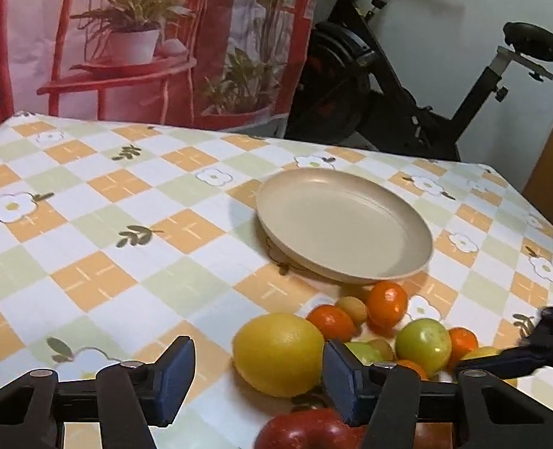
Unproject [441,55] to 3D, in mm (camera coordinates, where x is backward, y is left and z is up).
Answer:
(-1445, -650, 670)

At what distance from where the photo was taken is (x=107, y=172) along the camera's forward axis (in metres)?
0.455

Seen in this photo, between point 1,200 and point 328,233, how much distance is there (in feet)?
1.165

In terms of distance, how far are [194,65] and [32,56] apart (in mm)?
471

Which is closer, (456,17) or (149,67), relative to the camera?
(149,67)

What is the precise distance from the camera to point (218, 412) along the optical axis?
0.250 meters

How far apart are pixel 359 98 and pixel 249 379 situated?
1.358m

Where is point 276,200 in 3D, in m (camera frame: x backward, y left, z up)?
(-0.451, 0.000, 0.026)

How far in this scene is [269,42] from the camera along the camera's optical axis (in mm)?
1233

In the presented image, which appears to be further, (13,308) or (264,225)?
(264,225)

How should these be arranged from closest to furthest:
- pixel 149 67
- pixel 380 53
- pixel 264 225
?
1. pixel 264 225
2. pixel 149 67
3. pixel 380 53

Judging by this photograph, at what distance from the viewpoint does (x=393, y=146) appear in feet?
4.769

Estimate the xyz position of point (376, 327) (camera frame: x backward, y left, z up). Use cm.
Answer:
(-34.3, -8.7, -8.8)

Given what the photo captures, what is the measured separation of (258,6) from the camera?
1113 mm

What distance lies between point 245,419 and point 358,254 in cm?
21.8

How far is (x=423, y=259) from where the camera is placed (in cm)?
40.3

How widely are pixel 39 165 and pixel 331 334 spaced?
1.276ft

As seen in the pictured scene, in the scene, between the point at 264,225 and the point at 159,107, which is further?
the point at 159,107

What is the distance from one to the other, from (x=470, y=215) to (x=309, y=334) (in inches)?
15.88

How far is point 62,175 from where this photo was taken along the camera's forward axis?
43.3 centimetres

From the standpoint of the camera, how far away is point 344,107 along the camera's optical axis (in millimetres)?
1499

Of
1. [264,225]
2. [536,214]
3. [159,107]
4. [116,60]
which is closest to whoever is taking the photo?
[264,225]

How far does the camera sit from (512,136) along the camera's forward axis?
139.6 centimetres
